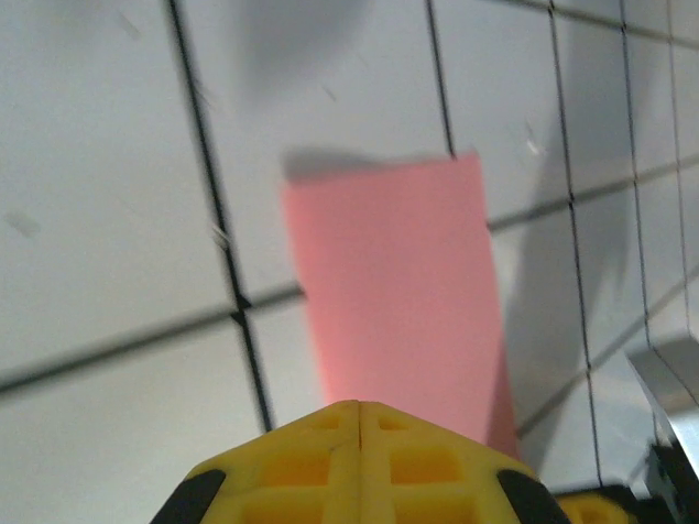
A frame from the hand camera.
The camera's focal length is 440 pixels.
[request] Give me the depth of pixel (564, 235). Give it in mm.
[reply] Approx. 234 mm.
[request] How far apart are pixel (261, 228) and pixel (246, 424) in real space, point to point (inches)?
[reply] Approx. 2.1 in.
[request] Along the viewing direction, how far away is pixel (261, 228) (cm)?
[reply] Approx. 12.2 cm.
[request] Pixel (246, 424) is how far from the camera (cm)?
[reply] Approx. 11.9 cm.
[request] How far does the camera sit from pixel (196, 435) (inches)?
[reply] Approx. 4.3 in.
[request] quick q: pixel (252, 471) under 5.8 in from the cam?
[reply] Yes.
